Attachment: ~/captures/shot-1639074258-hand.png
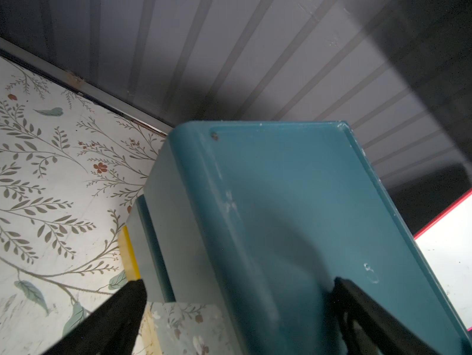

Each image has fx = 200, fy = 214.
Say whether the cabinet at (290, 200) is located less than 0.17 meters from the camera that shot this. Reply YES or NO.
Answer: YES
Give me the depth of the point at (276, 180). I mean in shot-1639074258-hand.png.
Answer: 0.104 meters
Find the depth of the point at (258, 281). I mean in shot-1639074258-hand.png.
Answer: 0.072 meters
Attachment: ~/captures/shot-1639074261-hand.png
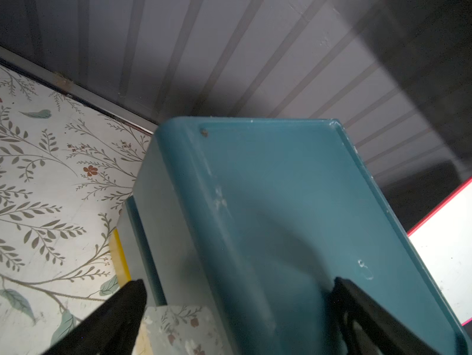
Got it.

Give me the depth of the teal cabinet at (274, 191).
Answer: 0.101 meters
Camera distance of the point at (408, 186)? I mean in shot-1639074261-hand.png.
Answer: 0.450 meters
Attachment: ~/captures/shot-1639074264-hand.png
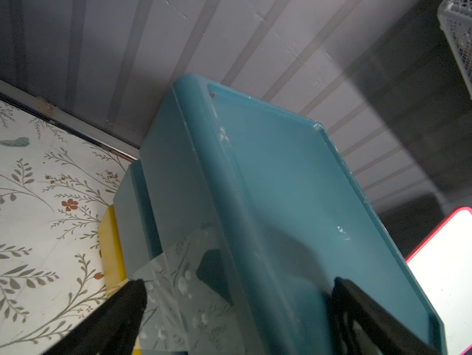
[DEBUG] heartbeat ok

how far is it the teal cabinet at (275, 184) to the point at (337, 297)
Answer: 0.056 meters
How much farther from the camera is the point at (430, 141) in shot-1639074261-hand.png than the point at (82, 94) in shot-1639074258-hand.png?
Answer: 0.048 meters
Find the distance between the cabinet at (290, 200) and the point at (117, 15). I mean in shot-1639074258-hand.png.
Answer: 0.300 meters
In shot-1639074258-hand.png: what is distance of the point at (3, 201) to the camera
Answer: 0.202 meters
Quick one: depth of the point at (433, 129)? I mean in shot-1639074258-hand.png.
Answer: 0.322 meters
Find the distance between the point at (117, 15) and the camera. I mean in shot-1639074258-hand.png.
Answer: 0.244 meters
